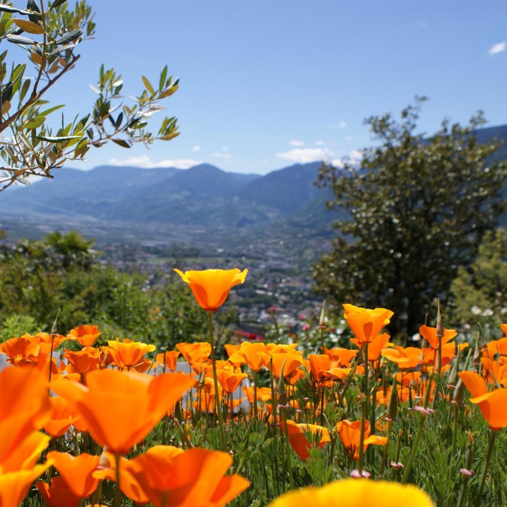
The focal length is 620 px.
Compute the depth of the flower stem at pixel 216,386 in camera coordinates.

0.449 m.

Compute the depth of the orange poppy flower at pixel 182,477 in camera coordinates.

0.289 m.

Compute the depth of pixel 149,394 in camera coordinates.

0.282 m.

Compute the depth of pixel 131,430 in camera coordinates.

0.276 m.

